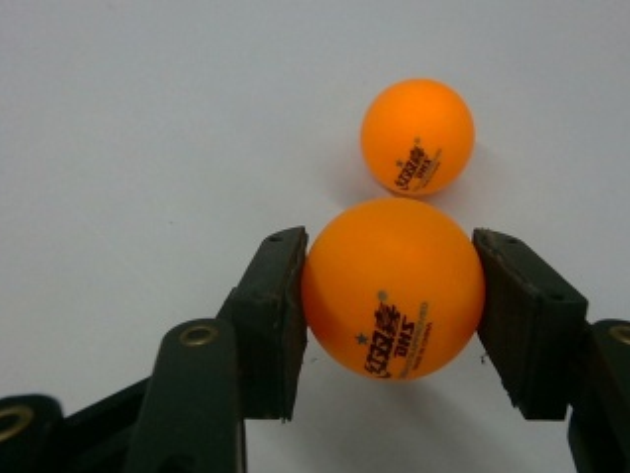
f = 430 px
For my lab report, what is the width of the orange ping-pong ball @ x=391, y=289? 3.3 centimeters
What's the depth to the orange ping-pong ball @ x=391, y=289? 6.6 centimeters
